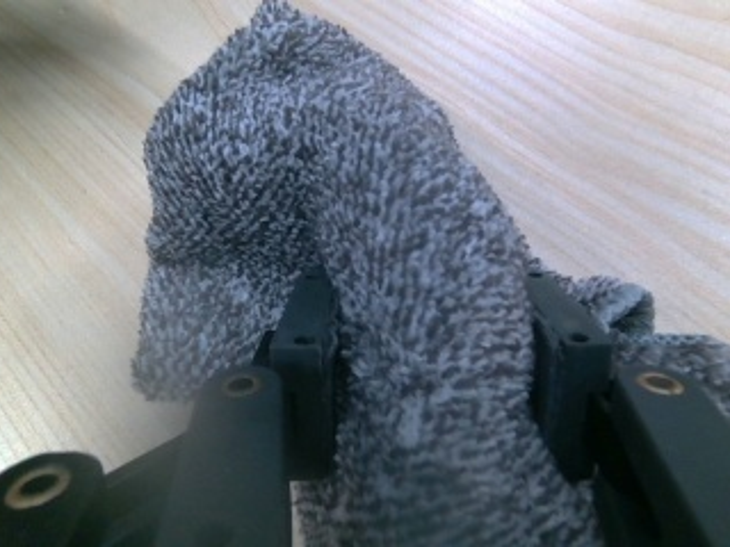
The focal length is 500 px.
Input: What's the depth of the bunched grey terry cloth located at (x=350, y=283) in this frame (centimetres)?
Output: About 8 centimetres.
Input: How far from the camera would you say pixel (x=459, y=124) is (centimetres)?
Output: 14 centimetres from the camera.
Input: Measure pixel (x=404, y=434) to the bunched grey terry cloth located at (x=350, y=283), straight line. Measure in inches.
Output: Close to 1 inch.
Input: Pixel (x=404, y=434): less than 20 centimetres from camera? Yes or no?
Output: Yes.
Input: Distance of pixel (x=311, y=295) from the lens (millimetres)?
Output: The camera is 87 millimetres from pixel (x=311, y=295).
